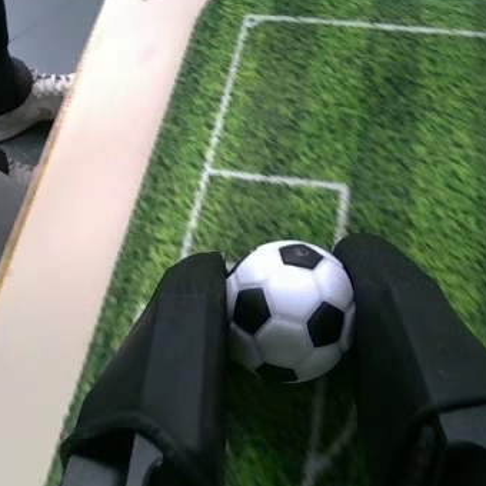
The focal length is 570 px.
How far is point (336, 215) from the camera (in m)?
0.11
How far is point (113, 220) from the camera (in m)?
0.11
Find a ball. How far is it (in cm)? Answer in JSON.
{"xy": [289, 289], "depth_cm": 8.0}
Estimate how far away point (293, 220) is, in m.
0.11
